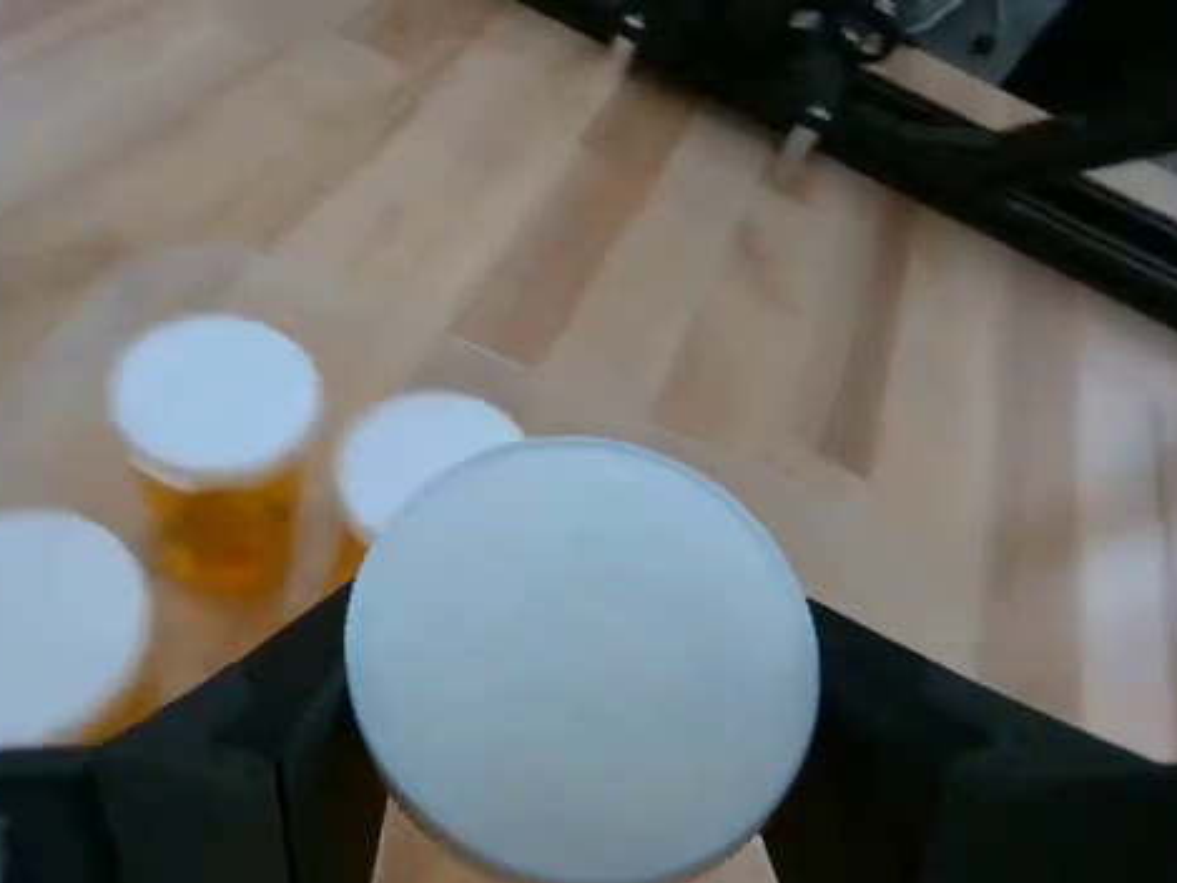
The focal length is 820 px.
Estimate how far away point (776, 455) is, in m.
0.314
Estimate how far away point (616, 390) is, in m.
0.313
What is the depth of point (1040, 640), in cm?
29.4
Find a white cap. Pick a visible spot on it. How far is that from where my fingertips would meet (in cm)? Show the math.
Where the fingertips would meet: at (566, 602), depth ~ 11.0 cm
White cap: at (580, 648), depth ~ 7.8 cm
Forward = object depth - fingertip depth = 7.8 - 11.0 = -3.2 cm
Right of the fingertips ~ -0.2 cm
Down from the fingertips ~ -0.1 cm
Total distance = sqrt(forward**2 + right**2 + down**2) = sqrt((-3.2)**2 + (-0.2)**2 + (-0.1)**2) = 3.2 cm
